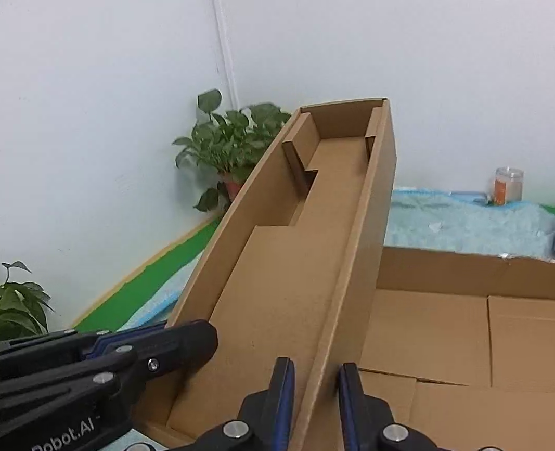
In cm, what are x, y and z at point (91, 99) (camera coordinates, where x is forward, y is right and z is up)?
(69.4, -48.9, 34.7)

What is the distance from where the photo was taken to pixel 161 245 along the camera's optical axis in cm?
95.4

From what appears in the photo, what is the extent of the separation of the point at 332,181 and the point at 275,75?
887mm

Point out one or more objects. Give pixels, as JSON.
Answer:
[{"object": "open box", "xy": [493, 340]}]

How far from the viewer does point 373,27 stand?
0.79m

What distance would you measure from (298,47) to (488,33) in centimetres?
57.5

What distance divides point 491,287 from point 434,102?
2.092ft

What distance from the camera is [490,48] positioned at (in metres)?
0.65

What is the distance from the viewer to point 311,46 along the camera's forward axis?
0.90m

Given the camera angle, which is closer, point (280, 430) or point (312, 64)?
point (280, 430)

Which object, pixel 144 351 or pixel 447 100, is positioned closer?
pixel 144 351

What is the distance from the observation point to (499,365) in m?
0.27

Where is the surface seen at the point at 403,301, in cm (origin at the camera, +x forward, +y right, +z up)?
(42.1, 17.8, -10.6)

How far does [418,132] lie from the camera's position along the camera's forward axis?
860 millimetres

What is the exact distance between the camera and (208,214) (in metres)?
1.11

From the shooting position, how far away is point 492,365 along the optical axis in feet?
0.91

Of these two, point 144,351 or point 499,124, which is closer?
point 144,351

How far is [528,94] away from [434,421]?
890mm
